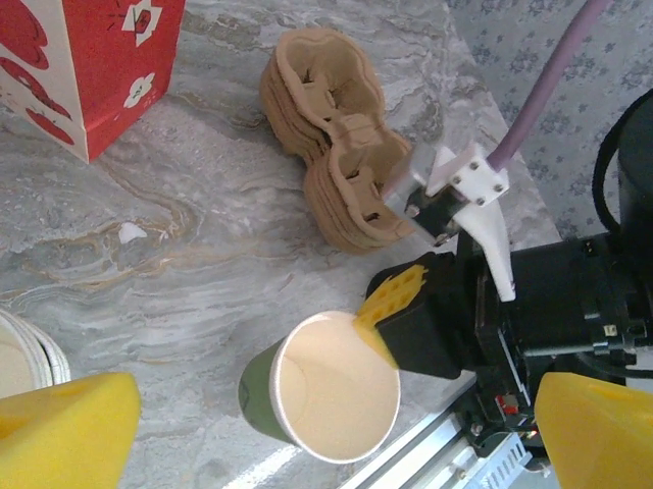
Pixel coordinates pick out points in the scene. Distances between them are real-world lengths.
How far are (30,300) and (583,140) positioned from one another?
74.8 cm

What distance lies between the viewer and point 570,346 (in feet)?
0.634

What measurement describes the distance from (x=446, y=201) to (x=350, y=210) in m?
0.170

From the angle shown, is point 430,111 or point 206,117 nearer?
point 206,117

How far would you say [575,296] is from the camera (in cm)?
18.5

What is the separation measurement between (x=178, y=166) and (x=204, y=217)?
5.5 cm

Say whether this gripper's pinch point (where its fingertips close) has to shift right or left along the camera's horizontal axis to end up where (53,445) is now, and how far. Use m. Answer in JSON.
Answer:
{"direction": "left", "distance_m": 0.049}

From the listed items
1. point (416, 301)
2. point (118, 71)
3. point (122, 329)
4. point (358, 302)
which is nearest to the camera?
point (416, 301)

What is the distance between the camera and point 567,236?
70.8cm

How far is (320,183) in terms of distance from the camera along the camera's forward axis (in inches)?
14.20

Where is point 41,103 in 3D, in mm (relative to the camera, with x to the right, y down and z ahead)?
(-214, -105, 292)

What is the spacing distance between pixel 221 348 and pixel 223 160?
185mm

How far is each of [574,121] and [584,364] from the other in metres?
0.437

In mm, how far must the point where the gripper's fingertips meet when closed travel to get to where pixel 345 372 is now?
193

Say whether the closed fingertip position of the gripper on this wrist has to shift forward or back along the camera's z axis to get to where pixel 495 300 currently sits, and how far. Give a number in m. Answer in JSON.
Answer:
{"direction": "forward", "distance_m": 0.095}

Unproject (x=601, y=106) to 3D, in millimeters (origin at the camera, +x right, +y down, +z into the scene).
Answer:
(411, -211, 602)

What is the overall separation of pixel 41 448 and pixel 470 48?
0.833m

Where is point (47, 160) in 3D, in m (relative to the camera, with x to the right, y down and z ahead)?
(-0.237, -0.071, 0.330)

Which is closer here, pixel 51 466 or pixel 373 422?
pixel 51 466

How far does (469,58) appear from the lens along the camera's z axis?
2.131 feet

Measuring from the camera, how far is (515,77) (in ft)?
2.254

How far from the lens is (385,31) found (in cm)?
57.0

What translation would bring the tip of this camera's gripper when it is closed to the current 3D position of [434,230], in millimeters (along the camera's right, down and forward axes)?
(46, -42, 93)

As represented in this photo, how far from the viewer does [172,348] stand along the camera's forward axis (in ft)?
1.109

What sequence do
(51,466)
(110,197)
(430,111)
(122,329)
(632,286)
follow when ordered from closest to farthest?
(51,466) → (632,286) → (122,329) → (110,197) → (430,111)

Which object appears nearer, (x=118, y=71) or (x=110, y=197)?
(x=118, y=71)

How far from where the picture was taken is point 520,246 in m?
0.588
